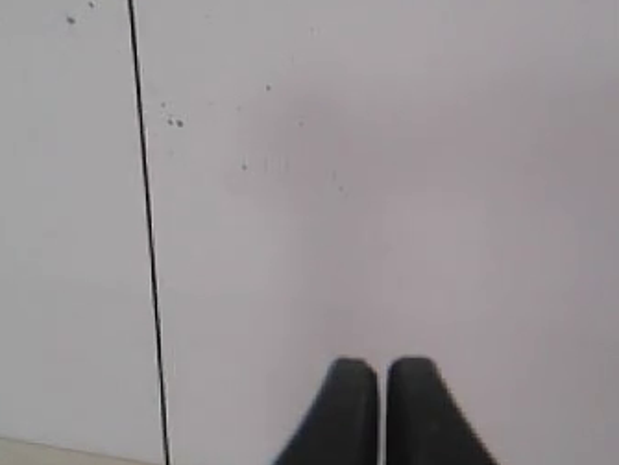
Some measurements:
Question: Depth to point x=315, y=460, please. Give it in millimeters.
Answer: 91 millimeters

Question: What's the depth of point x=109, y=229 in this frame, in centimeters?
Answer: 82.2 centimeters

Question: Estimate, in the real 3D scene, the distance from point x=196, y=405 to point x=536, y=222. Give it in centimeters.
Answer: 36.5 centimeters

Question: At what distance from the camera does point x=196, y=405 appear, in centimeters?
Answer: 83.8 centimeters

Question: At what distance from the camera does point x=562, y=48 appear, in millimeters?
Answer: 593 millimeters

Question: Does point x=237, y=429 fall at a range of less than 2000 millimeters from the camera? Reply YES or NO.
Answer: YES

